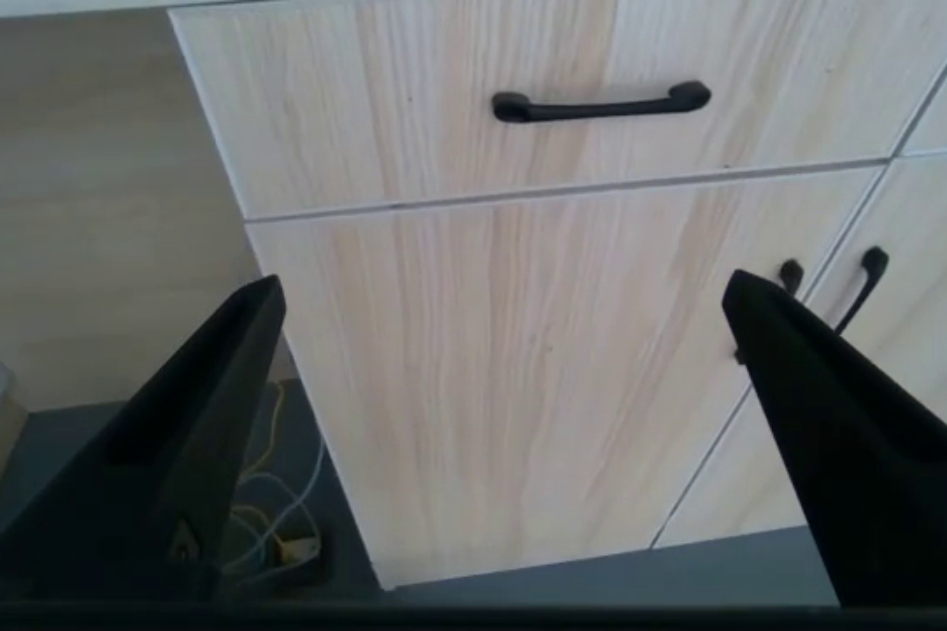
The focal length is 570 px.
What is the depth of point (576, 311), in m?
0.48
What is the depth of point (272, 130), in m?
0.32
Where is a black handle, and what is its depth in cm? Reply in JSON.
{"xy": [688, 95], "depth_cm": 34.6}
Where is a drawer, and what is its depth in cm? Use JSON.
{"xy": [349, 86], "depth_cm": 31.1}
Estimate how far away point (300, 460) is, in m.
1.08
